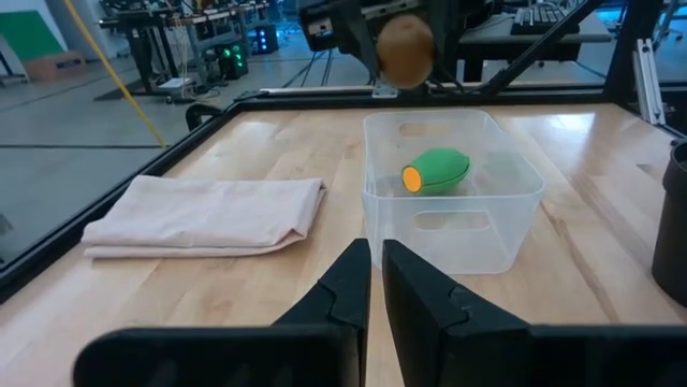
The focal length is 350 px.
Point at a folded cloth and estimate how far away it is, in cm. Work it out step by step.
Position in the image: (209, 213)
Edges: (104, 216), (315, 216)
Size in pixels = 315 - 104 = 211 px
Real size: about 22.4 cm
Distance from the camera = focal length * real size / size in pixels = 350 * 22.4 / 211 = 37.2 cm
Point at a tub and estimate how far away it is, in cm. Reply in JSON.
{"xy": [451, 204], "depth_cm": 24.8}
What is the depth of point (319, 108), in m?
0.701
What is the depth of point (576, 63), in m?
0.837
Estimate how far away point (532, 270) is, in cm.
28.8
